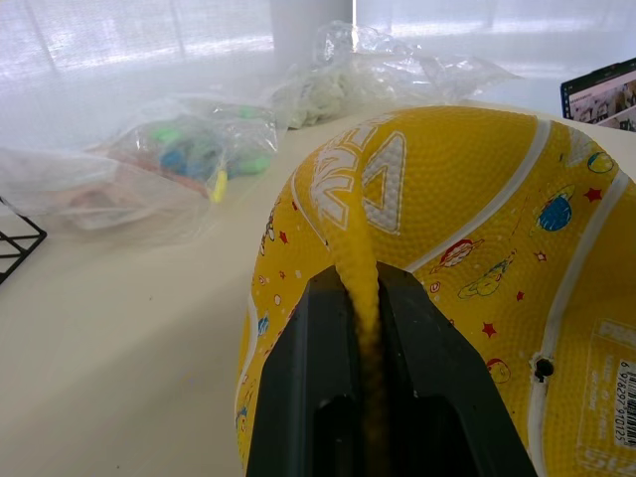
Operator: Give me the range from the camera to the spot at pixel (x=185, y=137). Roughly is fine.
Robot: approx. 0.42 m
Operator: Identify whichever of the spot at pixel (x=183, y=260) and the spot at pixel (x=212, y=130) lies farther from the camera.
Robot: the spot at pixel (x=212, y=130)
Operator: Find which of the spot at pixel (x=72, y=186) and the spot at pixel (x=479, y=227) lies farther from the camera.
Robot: the spot at pixel (x=72, y=186)
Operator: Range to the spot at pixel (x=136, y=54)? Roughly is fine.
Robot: approx. 0.57 m
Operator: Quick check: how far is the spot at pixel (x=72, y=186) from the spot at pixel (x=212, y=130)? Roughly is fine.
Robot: approx. 0.15 m
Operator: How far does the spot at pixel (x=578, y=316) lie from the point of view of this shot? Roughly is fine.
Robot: approx. 0.14 m
